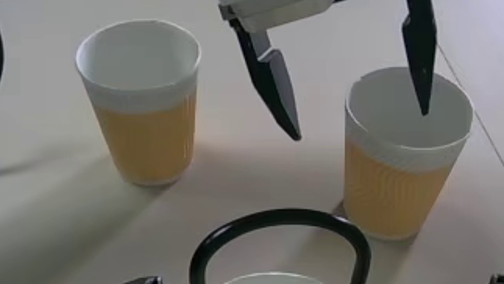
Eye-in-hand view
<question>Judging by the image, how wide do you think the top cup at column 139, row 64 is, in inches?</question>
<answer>2.4 in</answer>
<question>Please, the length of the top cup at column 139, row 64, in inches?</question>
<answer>4.0 in</answer>
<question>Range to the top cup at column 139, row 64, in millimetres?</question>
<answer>402 mm</answer>
